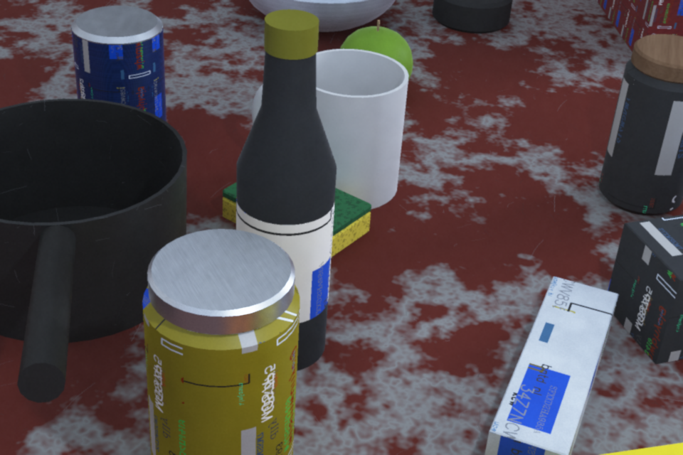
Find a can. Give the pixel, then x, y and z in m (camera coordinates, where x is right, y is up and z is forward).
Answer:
(120, 57), at (-0.177, 0.136, 0.845)

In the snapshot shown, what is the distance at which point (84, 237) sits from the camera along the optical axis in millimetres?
651

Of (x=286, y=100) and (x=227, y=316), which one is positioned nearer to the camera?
(x=227, y=316)

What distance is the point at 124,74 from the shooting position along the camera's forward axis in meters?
0.853

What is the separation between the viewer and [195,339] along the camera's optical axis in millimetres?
507

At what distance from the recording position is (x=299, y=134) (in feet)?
1.968

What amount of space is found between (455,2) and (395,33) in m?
0.186

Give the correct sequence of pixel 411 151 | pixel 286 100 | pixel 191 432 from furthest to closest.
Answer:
1. pixel 411 151
2. pixel 286 100
3. pixel 191 432

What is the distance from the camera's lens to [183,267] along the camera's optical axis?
1.724ft

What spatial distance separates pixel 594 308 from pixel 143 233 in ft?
0.985

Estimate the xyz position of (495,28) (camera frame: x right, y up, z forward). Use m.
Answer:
(0.171, 0.221, 1.169)

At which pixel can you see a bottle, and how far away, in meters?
(292, 170), 0.604 meters

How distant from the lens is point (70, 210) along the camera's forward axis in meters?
0.819

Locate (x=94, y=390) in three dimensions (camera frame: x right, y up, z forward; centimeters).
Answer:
(-15.5, -10.2, 65.8)

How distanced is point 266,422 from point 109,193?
1.094 feet

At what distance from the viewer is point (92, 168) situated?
2.649ft

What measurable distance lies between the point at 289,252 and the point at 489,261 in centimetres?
22.5

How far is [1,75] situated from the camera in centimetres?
101.5

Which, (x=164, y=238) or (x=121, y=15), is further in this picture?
(x=121, y=15)
